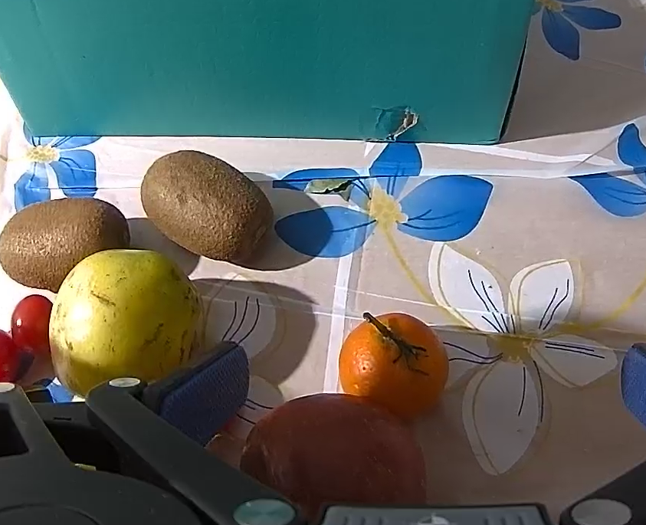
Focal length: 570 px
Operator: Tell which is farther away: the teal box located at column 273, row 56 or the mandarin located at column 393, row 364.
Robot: That would be the teal box.
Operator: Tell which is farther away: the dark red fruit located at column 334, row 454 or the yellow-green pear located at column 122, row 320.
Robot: That would be the yellow-green pear.
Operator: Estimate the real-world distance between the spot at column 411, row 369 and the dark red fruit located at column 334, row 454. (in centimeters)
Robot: That's roughly 4.7 centimeters.
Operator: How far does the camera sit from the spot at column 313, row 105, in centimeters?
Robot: Approximately 27.8 centimeters.
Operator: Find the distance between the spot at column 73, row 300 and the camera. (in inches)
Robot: Approximately 7.9 inches.
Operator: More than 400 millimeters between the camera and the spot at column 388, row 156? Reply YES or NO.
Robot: NO
